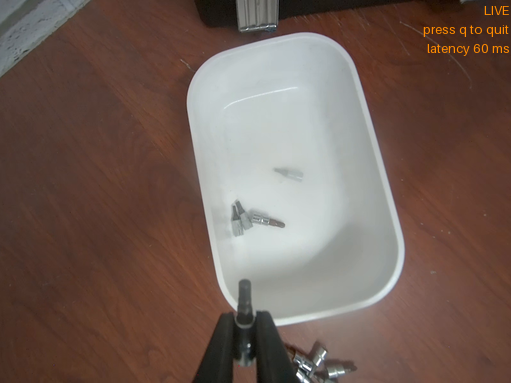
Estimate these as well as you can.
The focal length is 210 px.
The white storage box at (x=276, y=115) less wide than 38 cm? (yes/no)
yes

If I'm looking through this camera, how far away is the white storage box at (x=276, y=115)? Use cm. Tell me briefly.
Approximately 27.2 cm.

